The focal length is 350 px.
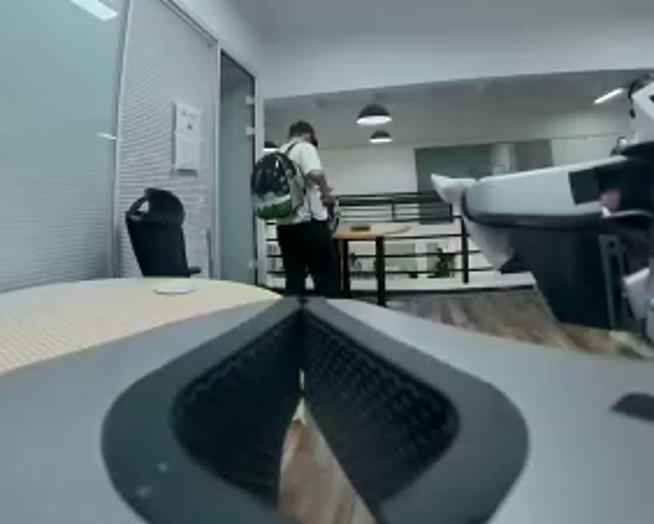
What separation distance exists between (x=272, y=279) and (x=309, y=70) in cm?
229.5

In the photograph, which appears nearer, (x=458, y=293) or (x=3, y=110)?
(x=3, y=110)

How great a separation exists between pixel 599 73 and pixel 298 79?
127.40 inches

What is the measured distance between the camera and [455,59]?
117.54 inches

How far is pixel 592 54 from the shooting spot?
8.974 ft

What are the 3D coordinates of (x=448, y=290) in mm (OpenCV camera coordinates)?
(1171, 313, 3502)

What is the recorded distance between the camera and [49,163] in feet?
3.733

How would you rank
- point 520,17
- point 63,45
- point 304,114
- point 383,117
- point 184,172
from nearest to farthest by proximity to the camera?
point 63,45 < point 184,172 < point 520,17 < point 383,117 < point 304,114

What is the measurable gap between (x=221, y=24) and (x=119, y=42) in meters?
1.345

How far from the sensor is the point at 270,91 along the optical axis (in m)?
3.370

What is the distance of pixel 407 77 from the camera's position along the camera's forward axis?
10.217ft

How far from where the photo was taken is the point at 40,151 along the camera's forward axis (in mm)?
1079

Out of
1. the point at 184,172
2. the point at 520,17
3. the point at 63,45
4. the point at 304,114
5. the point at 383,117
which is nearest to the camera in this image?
the point at 63,45

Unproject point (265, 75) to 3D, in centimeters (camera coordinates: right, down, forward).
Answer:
(-65.0, -196.9, 333.6)

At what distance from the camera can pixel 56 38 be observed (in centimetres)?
99.1

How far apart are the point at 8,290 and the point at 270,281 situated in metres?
2.870

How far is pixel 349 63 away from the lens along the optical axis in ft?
10.393

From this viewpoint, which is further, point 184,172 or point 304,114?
point 304,114

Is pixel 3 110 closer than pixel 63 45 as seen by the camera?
Yes

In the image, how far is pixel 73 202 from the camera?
129.7 centimetres

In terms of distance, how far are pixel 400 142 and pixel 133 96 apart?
5.339 meters

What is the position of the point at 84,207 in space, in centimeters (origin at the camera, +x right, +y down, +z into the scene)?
(-108.0, -17.8, 136.8)

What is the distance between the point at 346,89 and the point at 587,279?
3491 mm
